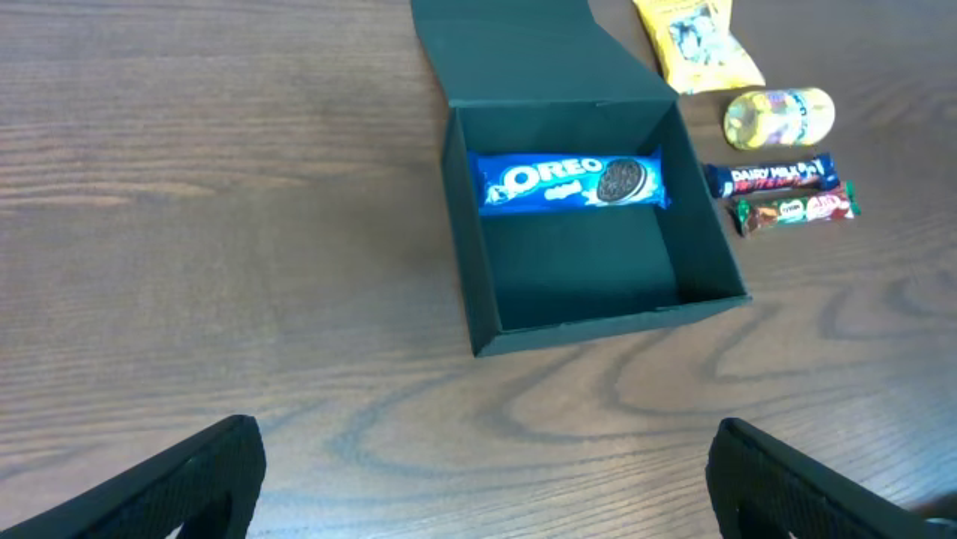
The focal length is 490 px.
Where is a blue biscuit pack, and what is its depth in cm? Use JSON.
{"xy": [530, 181], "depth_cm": 40.4}
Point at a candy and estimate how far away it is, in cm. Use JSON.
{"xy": [829, 207], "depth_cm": 47.4}
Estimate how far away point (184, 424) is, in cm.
33.6
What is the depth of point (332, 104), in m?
0.441
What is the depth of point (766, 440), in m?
0.081
